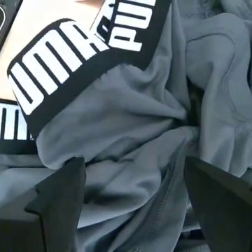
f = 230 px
To line up with the dark grey shorts @ column 154, row 126, the gripper must shift right.
Along where the gripper points, the separation between its tips and the dark grey shorts @ column 154, row 126 is 1 inch.
